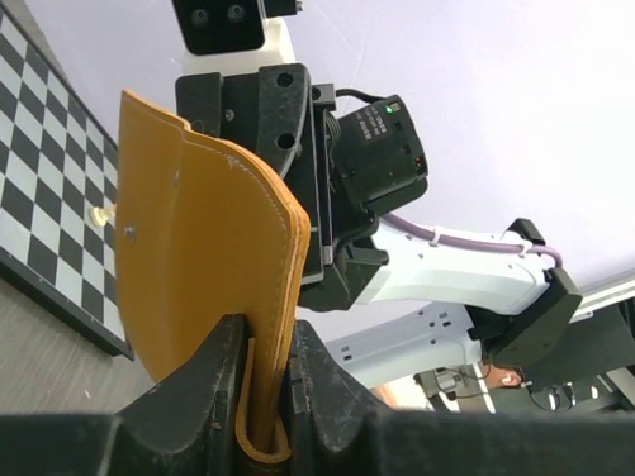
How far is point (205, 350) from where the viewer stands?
111 millimetres

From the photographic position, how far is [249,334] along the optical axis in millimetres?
125

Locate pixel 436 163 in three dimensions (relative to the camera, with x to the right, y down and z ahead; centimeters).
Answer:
(17.3, -10.8, 82.3)

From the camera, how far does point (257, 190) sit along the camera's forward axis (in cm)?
12.5

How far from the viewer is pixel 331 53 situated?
2.431ft

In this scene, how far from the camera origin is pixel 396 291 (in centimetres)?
43.8

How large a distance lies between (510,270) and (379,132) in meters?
0.21

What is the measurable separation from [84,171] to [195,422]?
0.57 metres

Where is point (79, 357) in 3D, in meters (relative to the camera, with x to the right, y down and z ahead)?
(-0.213, 0.107, 0.468)

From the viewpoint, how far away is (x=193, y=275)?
15.4 centimetres

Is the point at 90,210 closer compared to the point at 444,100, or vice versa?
the point at 90,210

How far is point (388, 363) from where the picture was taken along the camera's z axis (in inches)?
21.66

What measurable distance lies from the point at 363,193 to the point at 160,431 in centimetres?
28.4

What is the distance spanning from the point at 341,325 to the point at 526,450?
88.5 cm

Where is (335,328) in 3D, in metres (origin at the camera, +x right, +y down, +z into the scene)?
(0.028, 0.151, 0.910)

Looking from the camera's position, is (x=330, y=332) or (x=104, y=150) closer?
(x=104, y=150)

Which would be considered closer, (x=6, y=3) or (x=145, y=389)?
(x=145, y=389)

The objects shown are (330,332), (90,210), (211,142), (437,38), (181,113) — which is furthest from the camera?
(330,332)

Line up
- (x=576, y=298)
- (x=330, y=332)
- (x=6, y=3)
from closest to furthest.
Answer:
(x=576, y=298)
(x=6, y=3)
(x=330, y=332)

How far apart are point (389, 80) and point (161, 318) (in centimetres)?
66.0

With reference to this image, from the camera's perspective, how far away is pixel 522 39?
770mm

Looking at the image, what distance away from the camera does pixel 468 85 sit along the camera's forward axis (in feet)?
2.58

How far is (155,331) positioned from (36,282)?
30.1 cm
